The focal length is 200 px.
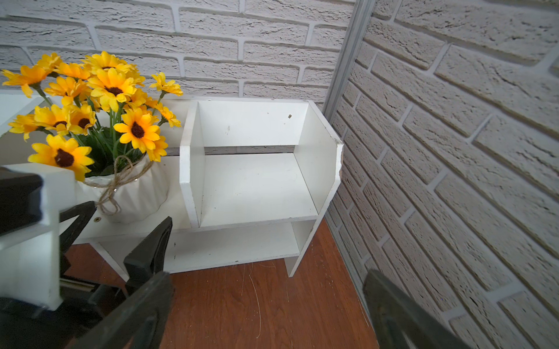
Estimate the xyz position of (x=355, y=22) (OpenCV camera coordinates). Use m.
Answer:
(0.202, -0.334, 0.469)

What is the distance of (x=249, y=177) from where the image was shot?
1.161ft

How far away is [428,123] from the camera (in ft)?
1.12

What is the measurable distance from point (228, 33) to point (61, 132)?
406 millimetres

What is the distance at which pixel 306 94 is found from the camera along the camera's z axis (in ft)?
1.97

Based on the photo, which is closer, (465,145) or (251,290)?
(465,145)

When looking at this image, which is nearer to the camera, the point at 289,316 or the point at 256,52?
the point at 289,316

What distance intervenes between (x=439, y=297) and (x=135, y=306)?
18.22 inches

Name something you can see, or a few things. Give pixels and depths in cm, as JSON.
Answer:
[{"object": "twine-tied sunflower pot", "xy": [136, 193], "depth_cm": 24.3}, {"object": "white shelves", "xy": [257, 187], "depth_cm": 34.0}]

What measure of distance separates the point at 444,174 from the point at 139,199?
460 millimetres

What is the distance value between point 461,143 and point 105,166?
1.605ft

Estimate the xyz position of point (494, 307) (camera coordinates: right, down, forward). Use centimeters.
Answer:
(30.8, 17.5, 27.0)

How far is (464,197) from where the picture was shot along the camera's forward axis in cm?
29.5

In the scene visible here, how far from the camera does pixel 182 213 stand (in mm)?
286

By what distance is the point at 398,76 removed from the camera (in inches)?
15.63

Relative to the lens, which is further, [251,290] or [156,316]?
[251,290]

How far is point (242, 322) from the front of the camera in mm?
413

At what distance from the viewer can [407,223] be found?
393mm
